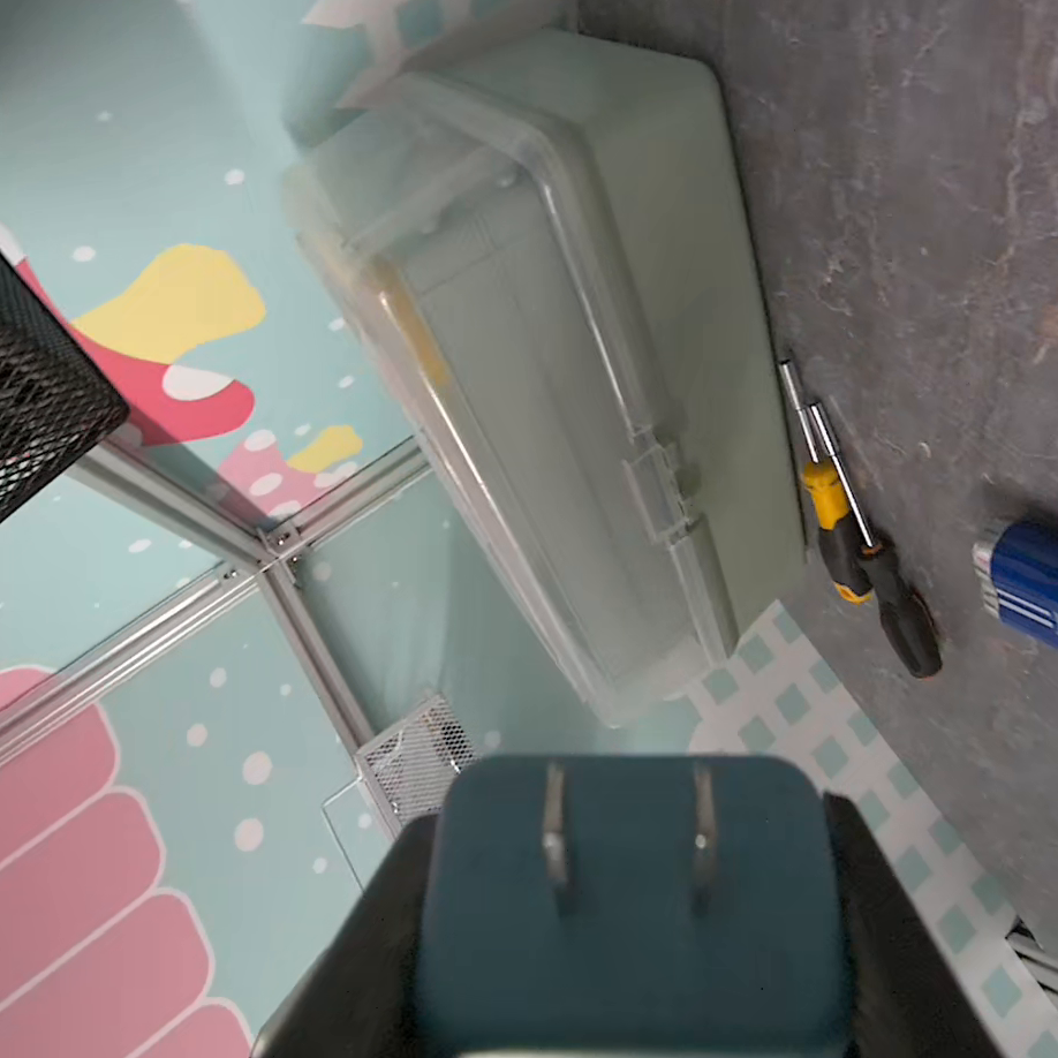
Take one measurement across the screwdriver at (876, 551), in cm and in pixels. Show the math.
Physical span: about 19.3 cm
Edge pixels: (813, 403), (930, 675)
Apparent span = sqrt((930 - 813)^2 + (675 - 403)^2) = 296 px
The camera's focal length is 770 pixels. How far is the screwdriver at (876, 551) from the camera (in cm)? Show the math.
Depth = focal length * physical span / apparent span = 770 * 19.3 / 296 = 50.2 cm
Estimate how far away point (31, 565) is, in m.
0.655
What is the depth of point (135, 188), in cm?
45.6
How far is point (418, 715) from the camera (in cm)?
66.5
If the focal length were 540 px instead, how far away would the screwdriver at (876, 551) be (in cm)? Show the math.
Depth = focal length * physical span / apparent span = 540 * 19.3 / 296 = 35.2 cm
